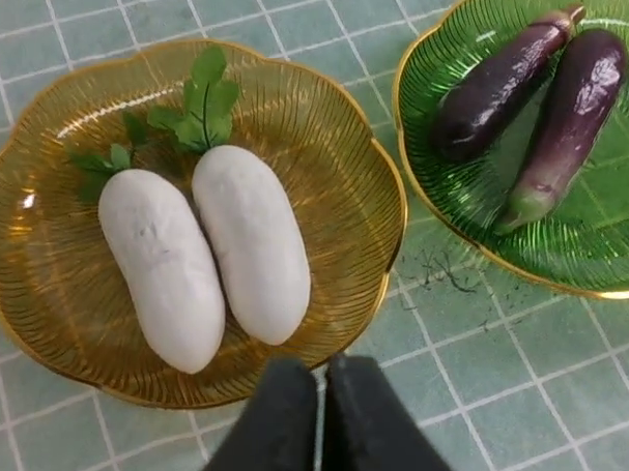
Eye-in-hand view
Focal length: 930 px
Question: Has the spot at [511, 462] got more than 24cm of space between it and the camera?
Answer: yes

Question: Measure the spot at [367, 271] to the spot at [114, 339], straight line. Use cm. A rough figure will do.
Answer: roughly 15cm

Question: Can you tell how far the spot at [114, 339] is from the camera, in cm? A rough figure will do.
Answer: It's about 54cm away.

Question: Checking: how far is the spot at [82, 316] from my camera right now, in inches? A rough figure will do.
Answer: 21in, roughly.

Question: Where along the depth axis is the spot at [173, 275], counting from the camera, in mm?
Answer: It's 500mm away.

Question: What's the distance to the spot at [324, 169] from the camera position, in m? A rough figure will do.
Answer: About 0.59m.

